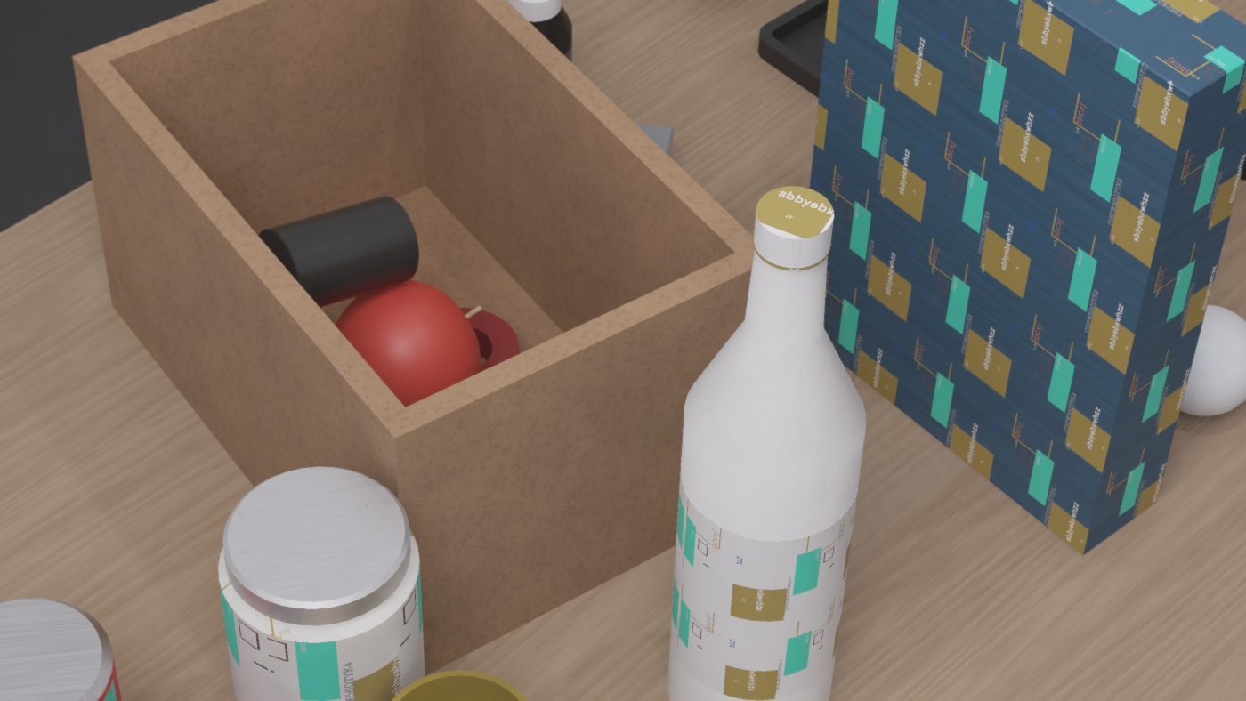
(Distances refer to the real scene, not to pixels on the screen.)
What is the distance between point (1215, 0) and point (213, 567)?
723mm

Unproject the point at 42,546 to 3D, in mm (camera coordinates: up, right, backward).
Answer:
(-95, -282, -1277)

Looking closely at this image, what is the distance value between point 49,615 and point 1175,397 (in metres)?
0.532

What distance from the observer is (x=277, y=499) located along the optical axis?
1.115 m

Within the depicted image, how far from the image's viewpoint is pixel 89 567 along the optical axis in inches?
49.97

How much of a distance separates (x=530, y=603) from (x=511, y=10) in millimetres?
296

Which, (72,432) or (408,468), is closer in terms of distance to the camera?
(408,468)

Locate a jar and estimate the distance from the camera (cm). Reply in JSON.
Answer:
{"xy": [321, 590], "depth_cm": 108.1}

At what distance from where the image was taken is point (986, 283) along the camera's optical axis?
4.090 ft

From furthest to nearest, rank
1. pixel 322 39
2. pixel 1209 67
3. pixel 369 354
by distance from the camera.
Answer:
pixel 322 39 > pixel 369 354 > pixel 1209 67

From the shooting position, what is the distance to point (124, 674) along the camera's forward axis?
122.5 centimetres

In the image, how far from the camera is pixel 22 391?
1349mm

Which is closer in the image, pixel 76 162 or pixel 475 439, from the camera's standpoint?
pixel 475 439

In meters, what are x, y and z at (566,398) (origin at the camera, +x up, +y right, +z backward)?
(-0.021, -0.025, -1.158)

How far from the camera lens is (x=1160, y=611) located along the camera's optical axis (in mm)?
1267

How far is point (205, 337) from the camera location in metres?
1.275

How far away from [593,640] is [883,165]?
26.7 centimetres

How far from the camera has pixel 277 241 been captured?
123.4cm
